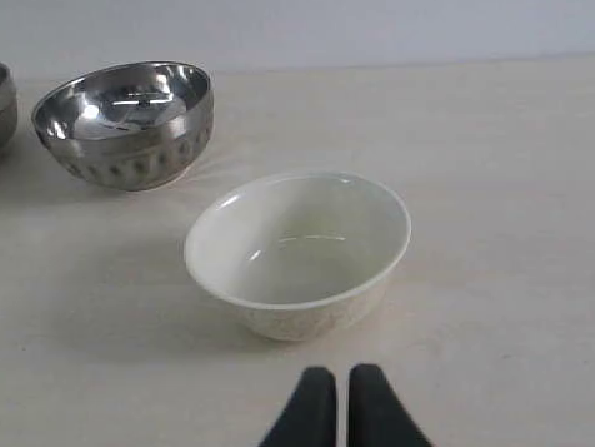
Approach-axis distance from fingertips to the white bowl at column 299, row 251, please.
0.283m
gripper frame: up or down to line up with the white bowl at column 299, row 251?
Down
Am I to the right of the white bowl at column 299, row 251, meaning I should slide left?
Yes
